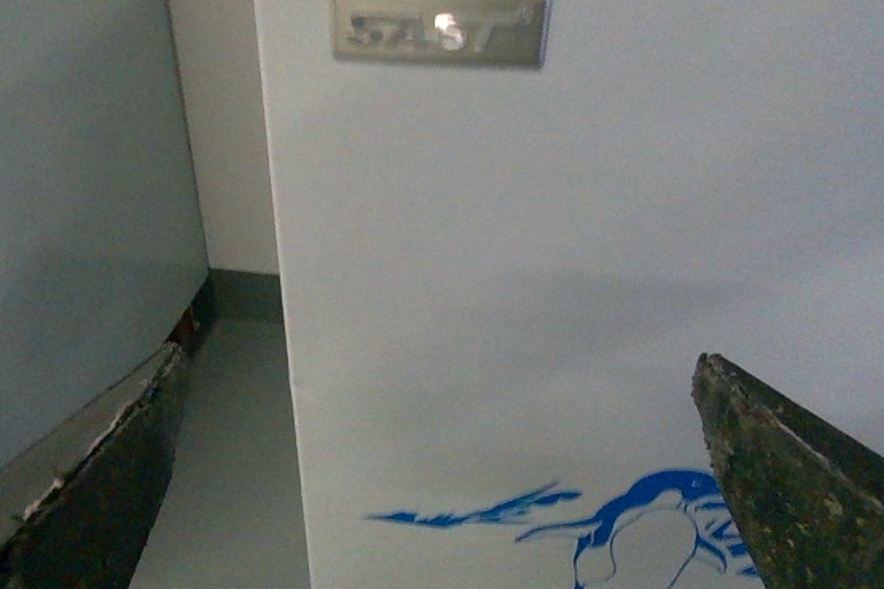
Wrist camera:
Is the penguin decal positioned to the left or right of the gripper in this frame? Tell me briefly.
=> Looks like right.
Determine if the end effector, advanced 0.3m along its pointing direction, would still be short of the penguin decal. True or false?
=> false
